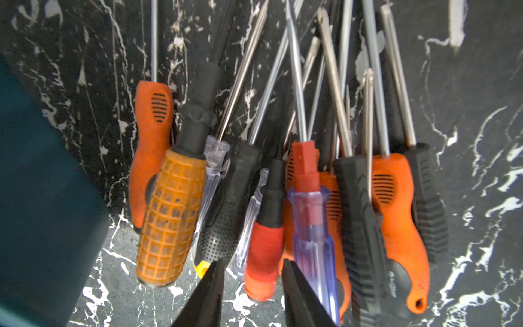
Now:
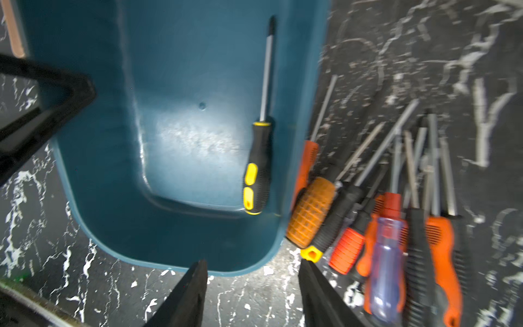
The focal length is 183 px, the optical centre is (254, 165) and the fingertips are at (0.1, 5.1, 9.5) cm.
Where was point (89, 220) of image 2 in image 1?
out of view
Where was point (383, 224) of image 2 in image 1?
[298, 202]
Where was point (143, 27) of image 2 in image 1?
out of view
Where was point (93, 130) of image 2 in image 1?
out of view
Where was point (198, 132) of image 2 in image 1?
out of view
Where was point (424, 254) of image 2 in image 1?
[367, 235]
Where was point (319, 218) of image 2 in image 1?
[177, 229]
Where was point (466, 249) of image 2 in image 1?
[434, 193]
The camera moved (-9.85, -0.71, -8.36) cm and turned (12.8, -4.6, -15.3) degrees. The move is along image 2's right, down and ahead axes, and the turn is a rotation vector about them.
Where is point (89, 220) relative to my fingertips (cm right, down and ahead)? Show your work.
Same point in image 1: out of view, so can't triangulate
Depth ≈ 15.7 cm
Right of the camera ≈ -14.2 cm
Down from the camera ≈ 4.4 cm
Offset = (right, down, depth) - fingertips = (-14.2, 4.4, 15.7) - (0.1, 5.1, 9.5) = (-14.3, -0.7, 6.2) cm
Between the fingers? no
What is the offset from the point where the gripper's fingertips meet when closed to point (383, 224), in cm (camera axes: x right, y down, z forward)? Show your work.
Same point in image 1: (298, 202)
Lens distortion: small
Without the rotation = (298, 202) rotated by (-12.8, 4.6, 15.3) degrees = (300, 262)
Disparity in x = 300 - 383 = -83 px
Pixels from centre = 300 - 254 = 46 px
Depth = (focal length · move right - pixels from centre · move ahead) / disparity = (183 · (-9.85) - 46 · (-8.36)) / (-83) = (-1802.55 - (-384.56)) / (-83) = -1417.99 / (-83) = 17.1 cm
Right of the camera ≈ 12.0 cm
Down from the camera ≈ 5.1 cm
Offset = (right, down, depth) - fingertips = (12.0, 5.1, 17.1) - (0.1, 5.1, 9.5) = (11.9, 0.0, 7.6) cm
Between the fingers? no
